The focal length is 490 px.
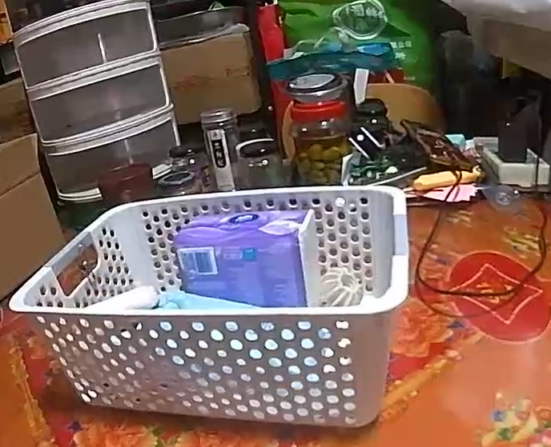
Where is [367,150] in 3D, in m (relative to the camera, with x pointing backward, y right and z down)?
(-0.747, 0.140, -0.115)

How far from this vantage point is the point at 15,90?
116.3 cm

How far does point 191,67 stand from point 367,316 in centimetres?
98.5

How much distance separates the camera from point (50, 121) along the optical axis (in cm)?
74.2

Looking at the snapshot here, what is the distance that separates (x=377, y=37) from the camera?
113.9cm

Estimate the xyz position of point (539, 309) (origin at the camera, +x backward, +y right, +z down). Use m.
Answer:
(-0.446, 0.270, 0.075)

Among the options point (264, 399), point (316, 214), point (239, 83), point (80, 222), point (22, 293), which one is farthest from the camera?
point (239, 83)

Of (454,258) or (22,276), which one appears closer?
(454,258)

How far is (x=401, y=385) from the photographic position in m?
0.38

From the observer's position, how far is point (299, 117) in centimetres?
75.2

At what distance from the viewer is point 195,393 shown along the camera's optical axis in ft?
1.12

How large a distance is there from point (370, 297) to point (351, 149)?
329mm

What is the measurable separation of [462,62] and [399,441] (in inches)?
43.69

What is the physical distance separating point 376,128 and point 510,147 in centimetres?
22.8

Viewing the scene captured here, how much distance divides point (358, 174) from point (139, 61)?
1.279 feet

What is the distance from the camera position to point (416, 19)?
114.1 cm

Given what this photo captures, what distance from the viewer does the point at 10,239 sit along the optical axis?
2.114 ft

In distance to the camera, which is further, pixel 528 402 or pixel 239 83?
pixel 239 83

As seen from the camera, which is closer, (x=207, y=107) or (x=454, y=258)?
(x=454, y=258)

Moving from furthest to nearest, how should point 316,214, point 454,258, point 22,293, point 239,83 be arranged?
1. point 239,83
2. point 454,258
3. point 316,214
4. point 22,293

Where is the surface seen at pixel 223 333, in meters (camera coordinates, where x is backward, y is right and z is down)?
(-0.301, -0.032, 0.068)

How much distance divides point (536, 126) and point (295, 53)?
592mm

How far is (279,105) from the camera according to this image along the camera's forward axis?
4.073ft
